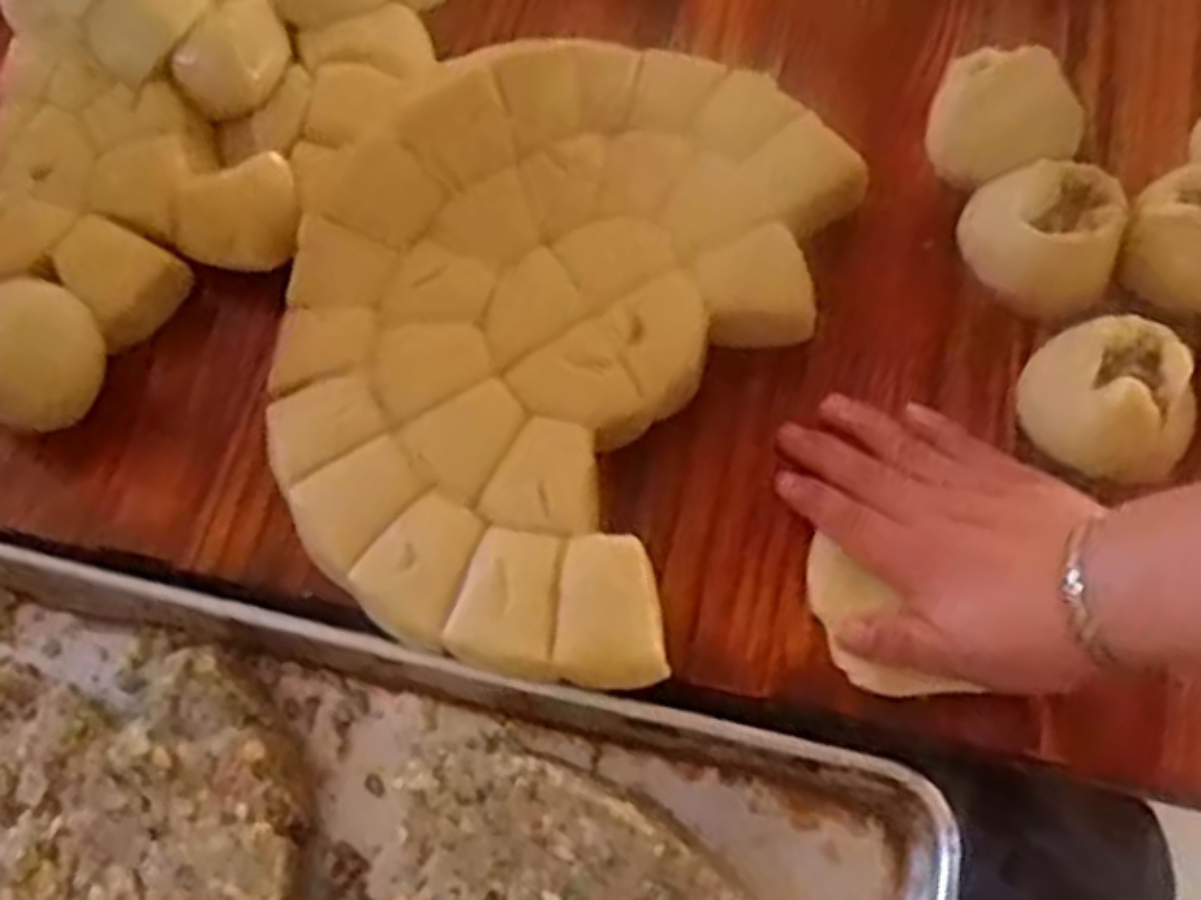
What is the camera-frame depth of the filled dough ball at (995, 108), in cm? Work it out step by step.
Opposite edges: (927, 116), (1084, 116)
Real size across the line of sight ~ 8.1 cm
Apparent size = 1084 - 927 = 157 px
Focal length ~ 1210 px
Distance from the camera = focal length * real size / apparent size = 1210 * 8.1 / 157 = 62.4 cm
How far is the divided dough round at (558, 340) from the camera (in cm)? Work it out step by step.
Opposite edges: (648, 49), (418, 648)
Real size across the line of sight ~ 31.6 cm
Apparent size = sqrt((648 - 418)**2 + (648 - 49)**2) = 642 px
Distance from the camera = focal length * real size / apparent size = 1210 * 31.6 / 642 = 59.6 cm
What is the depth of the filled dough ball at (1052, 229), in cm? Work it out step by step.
Opposite edges: (955, 229), (1125, 229)
Real size across the line of sight ~ 8.4 cm
Apparent size = 1125 - 955 = 170 px
Distance from the camera = focal length * real size / apparent size = 1210 * 8.4 / 170 = 59.8 cm
